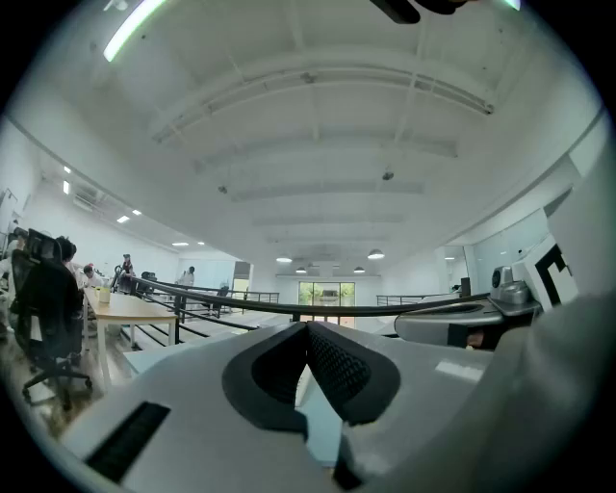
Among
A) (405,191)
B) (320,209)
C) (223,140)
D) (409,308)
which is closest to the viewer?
(409,308)

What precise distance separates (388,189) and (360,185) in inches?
30.49

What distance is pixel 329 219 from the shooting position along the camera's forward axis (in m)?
4.749

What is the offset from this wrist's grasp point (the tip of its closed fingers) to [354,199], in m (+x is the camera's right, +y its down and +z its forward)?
(1.317, -1.370, 3.809)

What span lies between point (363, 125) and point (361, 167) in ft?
3.228

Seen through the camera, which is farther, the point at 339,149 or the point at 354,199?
the point at 354,199

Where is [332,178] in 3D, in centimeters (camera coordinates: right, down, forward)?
(60.5, -166.8, 337.2)

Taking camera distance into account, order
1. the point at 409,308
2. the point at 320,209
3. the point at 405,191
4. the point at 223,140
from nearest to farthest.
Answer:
the point at 409,308 → the point at 223,140 → the point at 405,191 → the point at 320,209

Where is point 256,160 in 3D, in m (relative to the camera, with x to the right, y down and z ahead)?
(-1.156, -1.927, 2.885)

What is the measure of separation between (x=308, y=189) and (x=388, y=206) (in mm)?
2426

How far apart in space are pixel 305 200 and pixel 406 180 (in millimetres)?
2759

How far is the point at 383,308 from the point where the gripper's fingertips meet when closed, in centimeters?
111.7

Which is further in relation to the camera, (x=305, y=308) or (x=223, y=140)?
(x=223, y=140)

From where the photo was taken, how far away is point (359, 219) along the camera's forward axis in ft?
15.113

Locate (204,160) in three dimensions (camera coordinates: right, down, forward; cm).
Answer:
(-239.3, -198.6, 265.3)

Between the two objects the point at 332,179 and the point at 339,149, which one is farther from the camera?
the point at 332,179

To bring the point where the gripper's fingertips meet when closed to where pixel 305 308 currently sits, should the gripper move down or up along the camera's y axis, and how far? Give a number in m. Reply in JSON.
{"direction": "down", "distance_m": 0.433}

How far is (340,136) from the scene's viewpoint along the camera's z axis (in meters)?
2.318

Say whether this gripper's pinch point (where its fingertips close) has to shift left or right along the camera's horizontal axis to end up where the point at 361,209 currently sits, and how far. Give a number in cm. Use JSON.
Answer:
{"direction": "right", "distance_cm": 163.2}

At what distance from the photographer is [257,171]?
3.201 metres

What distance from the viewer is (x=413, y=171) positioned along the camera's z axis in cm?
274.0

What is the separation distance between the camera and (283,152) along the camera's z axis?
2.725 metres

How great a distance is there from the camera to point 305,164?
9.893ft

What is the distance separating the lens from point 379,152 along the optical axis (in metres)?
2.499

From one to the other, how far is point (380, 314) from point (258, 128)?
328.4cm

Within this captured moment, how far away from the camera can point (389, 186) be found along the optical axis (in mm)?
3321

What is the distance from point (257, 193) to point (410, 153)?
3.938 metres
